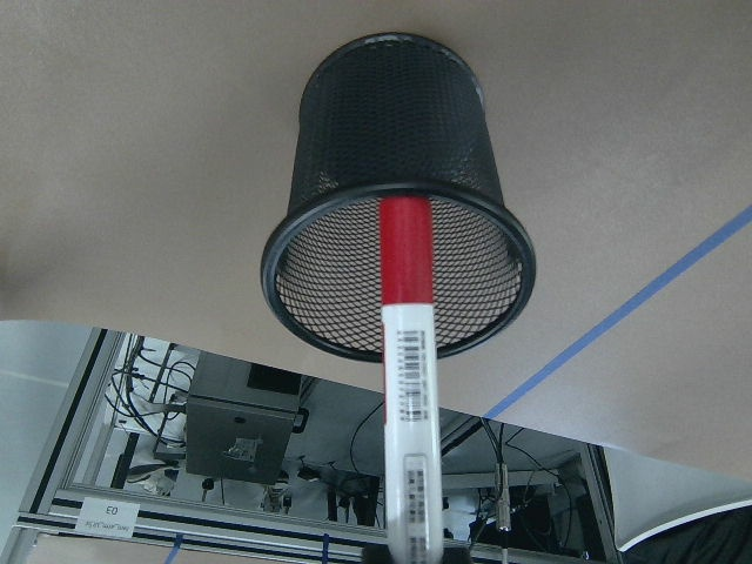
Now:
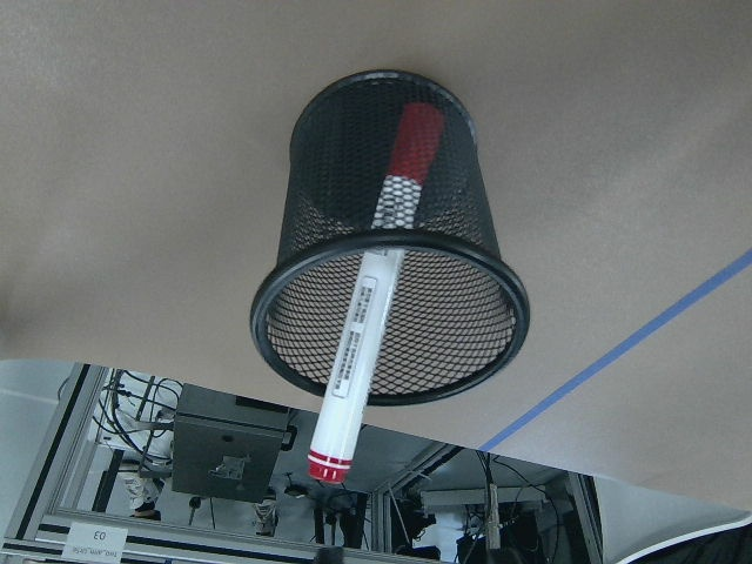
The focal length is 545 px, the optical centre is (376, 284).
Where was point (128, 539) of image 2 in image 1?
[140, 514]
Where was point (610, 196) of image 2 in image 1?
[612, 141]
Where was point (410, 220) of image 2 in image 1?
moved
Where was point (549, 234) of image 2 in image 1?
[550, 183]
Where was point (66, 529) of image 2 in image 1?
[78, 503]
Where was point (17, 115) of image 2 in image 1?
[5, 61]
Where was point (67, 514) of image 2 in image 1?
[80, 489]
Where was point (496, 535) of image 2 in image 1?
[506, 514]
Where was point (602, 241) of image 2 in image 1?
[605, 190]
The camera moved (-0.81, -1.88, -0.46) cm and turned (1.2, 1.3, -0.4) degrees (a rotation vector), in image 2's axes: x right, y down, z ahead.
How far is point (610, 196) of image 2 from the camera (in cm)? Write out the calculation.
Same point in image 1: (612, 141)
Lens distortion: small
With the camera's turn undone = (612, 141) rotated by (-1.2, -1.3, 0.4) degrees = (597, 156)
Disparity in y = 156 − 196 = -40 px
Pixels from centre = 156 − 284 = -128 px
Depth = (focal length × move down − pixels from centre × move ahead) / disparity = (545 × (-1.88) − (-128) × (-0.46)) / (-40) = (-1024.6 − 58.88) / (-40) = -1083.48 / (-40) = 27.1 cm
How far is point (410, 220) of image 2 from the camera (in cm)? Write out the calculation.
Same point in image 1: it moved, so can't triangulate
Depth by eye ≈ 18.0 cm
